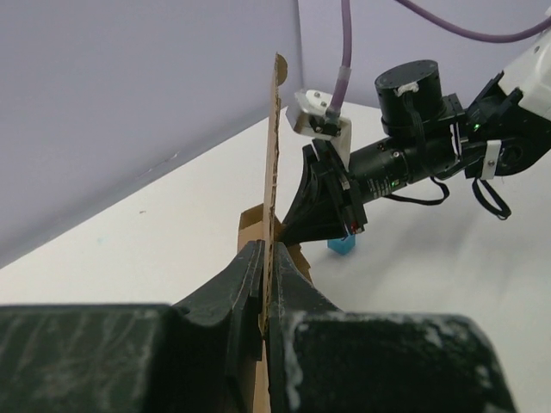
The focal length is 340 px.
Q: distance camera point (50, 46)
Roughly is fine. Say it as you would aloud.
A: five hundred nineteen millimetres
Q: Give me the depth of point (249, 80). Roughly is fine. Say it as you would aloud.
A: eight hundred forty-two millimetres
Q: What's the camera's distance to point (263, 70)? Roughly is fine. Say it as you would aloud.
A: eight hundred sixty-four millimetres
Q: Tell me how far into the scene point (232, 181) sits, measured from the camera. Roughly is fine. Say it as you would aloud.
A: six hundred forty-seven millimetres
Q: From this vantage point, how far off is point (361, 99)? Roughly is fine. Say it as you would aloud.
A: eight hundred eighty-three millimetres
